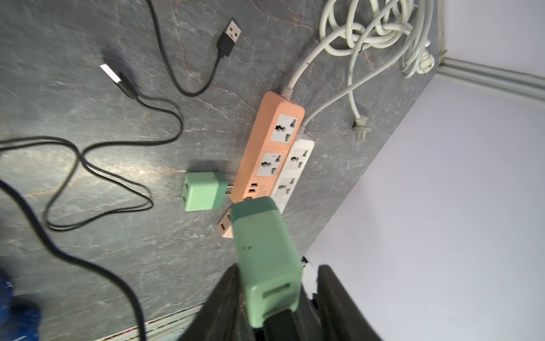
Where's the white power strip at (296, 165) relative to the claw, left or right? Reply in plain English. I'm going with right.
Estimate the straight-line distance from the gripper tips to the orange power strip at (274, 147). Report lengths in inches. Reply in plain English. roughly 6.7 in
In gripper-forward terms, how far away is the white power strip at (296, 165) from the tips? Report lengths in inches. Reply in plain English. It's 8.1 in.
How far off is the mint charger adapter at (265, 241) from the hand's fingertips? Report lengths in inches. Reply in plain English. approx 1.0 in
